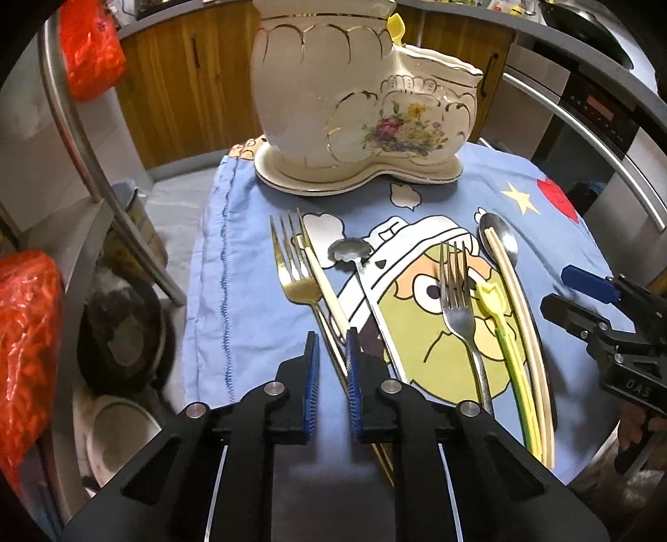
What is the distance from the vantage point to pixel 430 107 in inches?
5.34

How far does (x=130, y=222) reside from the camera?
13.06 inches

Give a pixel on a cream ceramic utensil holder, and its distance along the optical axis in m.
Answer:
(359, 113), 0.126 m

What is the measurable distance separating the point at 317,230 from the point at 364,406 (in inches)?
5.07

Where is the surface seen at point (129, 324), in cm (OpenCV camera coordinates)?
(-49.8, 11.7, 46.8)

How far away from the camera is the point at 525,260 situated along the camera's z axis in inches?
7.07

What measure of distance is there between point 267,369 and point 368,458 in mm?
69

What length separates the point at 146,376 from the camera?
1.382ft

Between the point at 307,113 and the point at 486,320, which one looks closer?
the point at 307,113

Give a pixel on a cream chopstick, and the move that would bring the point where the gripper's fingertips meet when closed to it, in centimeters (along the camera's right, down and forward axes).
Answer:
(323, 279), offset (-0.6, -3.2, 2.0)

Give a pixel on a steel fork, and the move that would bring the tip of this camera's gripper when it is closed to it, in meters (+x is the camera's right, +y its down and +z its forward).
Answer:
(457, 292), offset (0.082, -0.024, 0.027)

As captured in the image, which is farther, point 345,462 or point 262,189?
point 262,189

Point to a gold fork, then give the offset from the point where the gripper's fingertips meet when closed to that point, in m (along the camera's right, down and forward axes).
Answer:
(294,267), offset (-0.024, -0.040, 0.027)

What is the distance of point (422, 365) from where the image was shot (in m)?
0.13

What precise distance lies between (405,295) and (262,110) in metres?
0.15

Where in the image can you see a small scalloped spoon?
(352, 252)

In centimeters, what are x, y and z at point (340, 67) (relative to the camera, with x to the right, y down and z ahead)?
(0.3, -10.7, 10.0)

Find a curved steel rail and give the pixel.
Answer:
[84,167]

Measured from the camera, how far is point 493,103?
0.48 metres

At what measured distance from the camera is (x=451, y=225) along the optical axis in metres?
0.19

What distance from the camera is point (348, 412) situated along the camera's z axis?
11.5 cm

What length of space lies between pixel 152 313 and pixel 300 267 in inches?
20.19

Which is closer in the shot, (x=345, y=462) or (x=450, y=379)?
(x=345, y=462)
